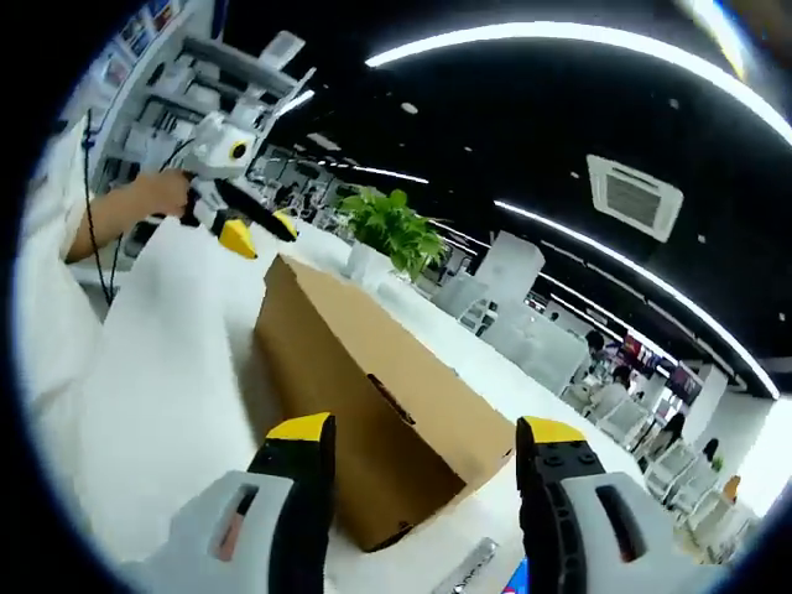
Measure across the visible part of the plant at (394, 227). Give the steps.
Real span ≈ 17.6 cm
Opposite edges: (373, 247), (413, 210)
Apparent span = √((413 - 373)² + (247 - 210)²) = 54 px
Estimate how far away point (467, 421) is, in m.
0.167
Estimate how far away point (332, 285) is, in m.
0.299
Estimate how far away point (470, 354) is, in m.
0.795
